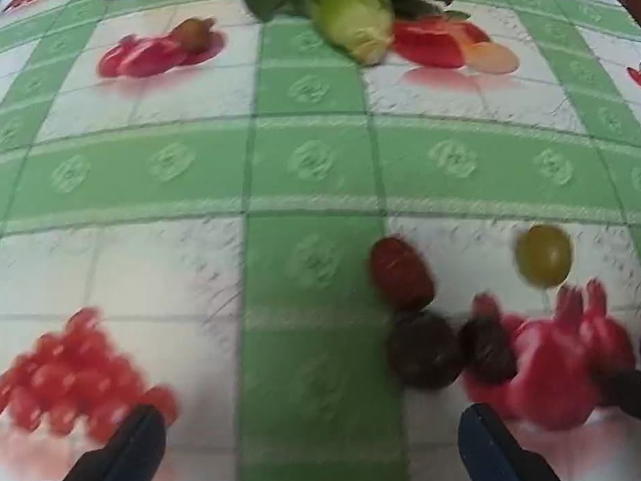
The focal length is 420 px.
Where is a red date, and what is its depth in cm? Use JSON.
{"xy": [402, 270], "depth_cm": 14.7}
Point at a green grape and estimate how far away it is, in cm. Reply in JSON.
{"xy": [543, 256], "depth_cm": 14.8}
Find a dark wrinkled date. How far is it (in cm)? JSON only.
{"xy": [485, 347], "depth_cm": 13.6}
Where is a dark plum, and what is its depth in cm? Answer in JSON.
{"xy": [422, 351], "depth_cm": 13.3}
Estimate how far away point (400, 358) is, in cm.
13.6
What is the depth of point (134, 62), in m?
0.223
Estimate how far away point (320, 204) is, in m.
0.176
